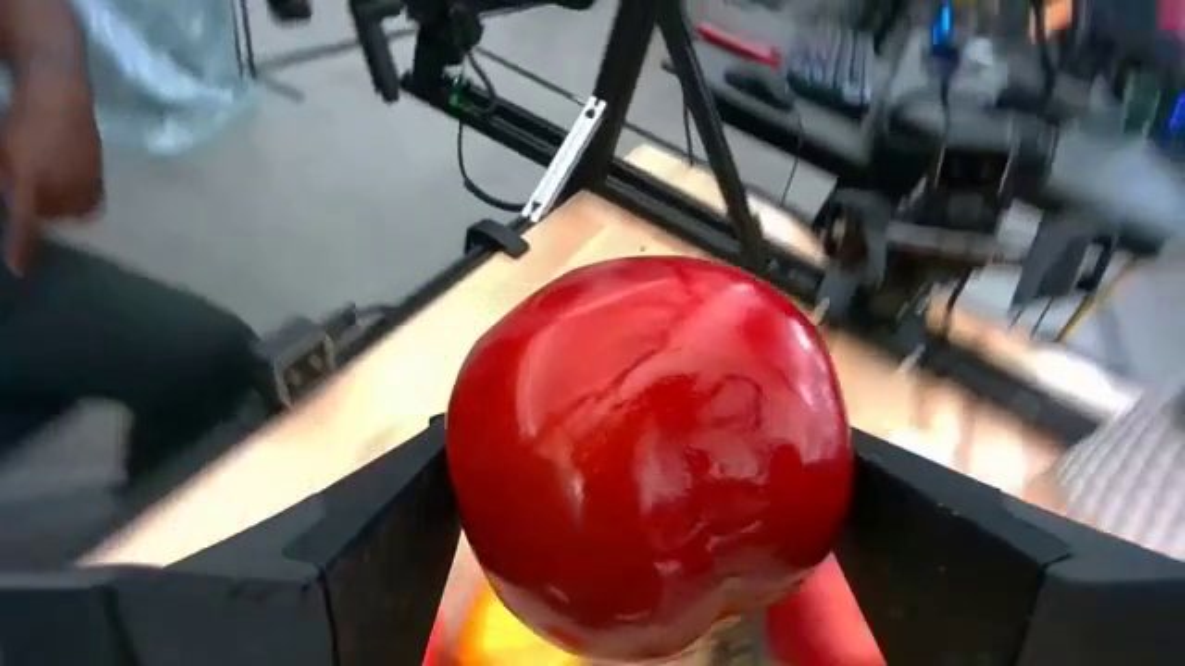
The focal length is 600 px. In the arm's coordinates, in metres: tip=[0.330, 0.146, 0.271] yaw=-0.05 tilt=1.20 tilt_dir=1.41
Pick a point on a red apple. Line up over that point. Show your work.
Red apple: at (647, 454)
Going straight down, the gripper lands at: (647, 438)
Offset right in the picture ≈ -0.011 m
Offset up in the picture ≈ -0.024 m
Picture right, in the arm's axes = (cos(yaw), sin(yaw)) = (cos(-0.05), sin(-0.05)) = (0.999, -0.050)
Picture up, in the arm's axes = (-sin(yaw), cos(yaw)) = (0.050, 0.999)
Move = offset right · picture right + offset up · picture up = -0.011 · (0.999, -0.050) + (-0.024) · (0.050, 0.999) = (-0.012, -0.023) m
Target = tip + move = (0.330, 0.146) + (-0.012, -0.023) = (0.318, 0.123) m
Length of the move = √((-0.012)² + (-0.023)²) = 0.026 m
Lined up to begin with (within 0.02 m)? 0.026 ≥ 0.02, so no
